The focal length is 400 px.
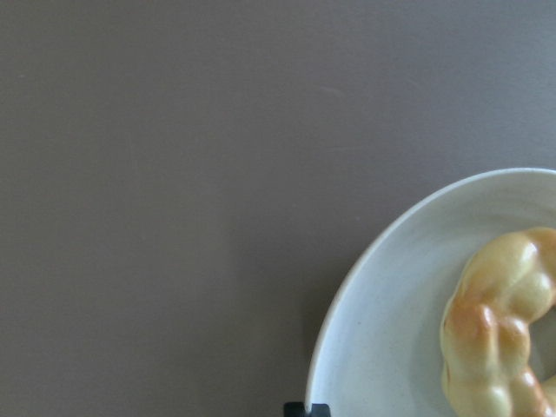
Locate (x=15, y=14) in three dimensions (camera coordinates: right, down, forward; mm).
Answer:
(-108, -80, 164)

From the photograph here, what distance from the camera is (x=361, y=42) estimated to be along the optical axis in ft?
0.632

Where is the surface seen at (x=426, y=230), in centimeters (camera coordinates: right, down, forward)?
(6.4, 0.9, 17.5)

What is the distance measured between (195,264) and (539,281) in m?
0.147

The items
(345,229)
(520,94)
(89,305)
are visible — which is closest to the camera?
(89,305)

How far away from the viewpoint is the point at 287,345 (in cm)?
18.0

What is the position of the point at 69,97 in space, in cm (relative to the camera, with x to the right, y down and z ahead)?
(-8.6, -4.7, 16.6)

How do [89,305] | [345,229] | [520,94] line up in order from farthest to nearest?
[520,94]
[345,229]
[89,305]

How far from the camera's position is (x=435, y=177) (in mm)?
198

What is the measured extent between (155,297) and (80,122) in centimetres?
7.9

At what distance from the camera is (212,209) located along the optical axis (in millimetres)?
176

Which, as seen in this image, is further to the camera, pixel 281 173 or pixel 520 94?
pixel 520 94

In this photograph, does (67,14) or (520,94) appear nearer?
(67,14)

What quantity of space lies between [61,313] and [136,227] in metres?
0.045

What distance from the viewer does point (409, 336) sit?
0.576 feet

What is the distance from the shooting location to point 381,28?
0.195 metres

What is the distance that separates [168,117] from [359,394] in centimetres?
14.4

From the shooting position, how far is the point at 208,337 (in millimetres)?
173

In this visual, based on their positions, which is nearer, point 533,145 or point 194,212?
point 194,212

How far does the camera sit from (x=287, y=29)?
18.6 centimetres

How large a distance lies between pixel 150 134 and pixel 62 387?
0.357 feet

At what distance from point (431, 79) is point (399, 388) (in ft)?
0.478

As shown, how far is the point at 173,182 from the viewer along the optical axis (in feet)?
0.568
